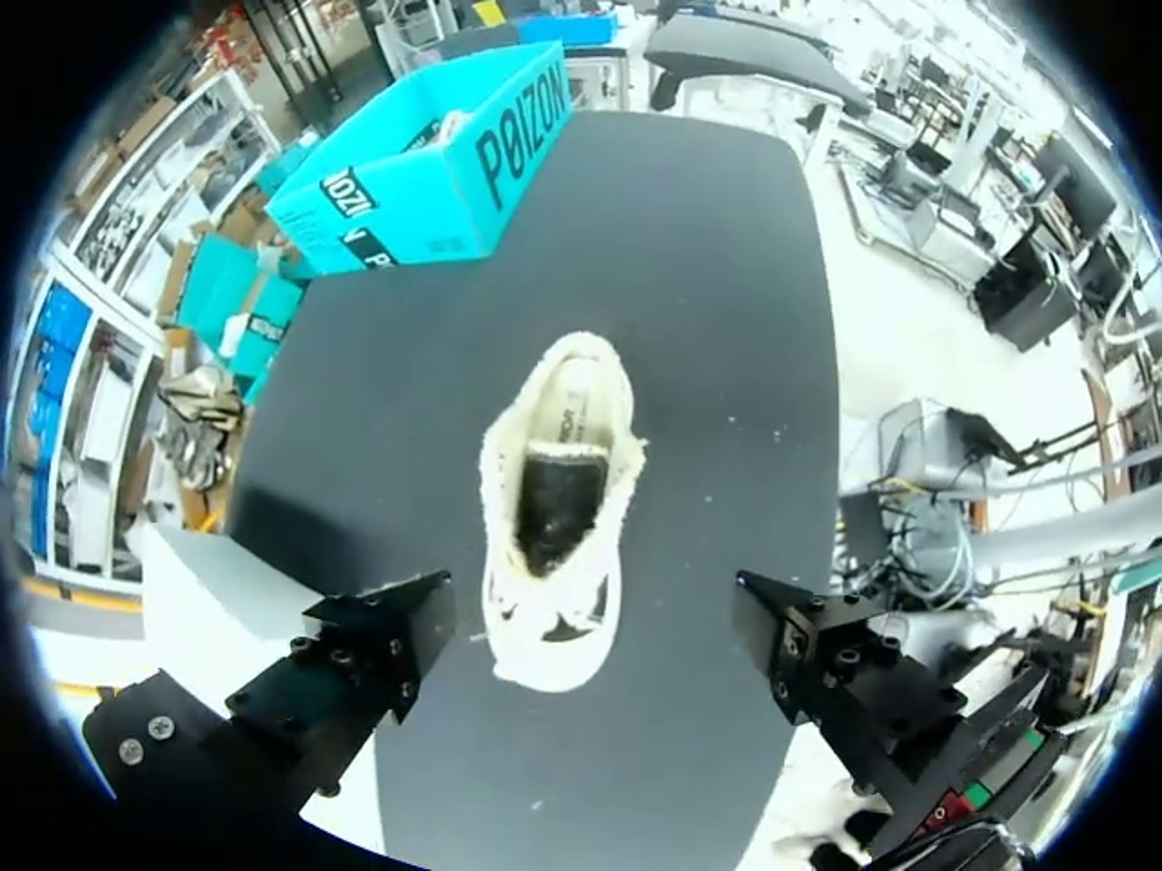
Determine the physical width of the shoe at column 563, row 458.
7.9 centimetres
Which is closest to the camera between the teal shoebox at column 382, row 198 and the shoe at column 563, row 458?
the shoe
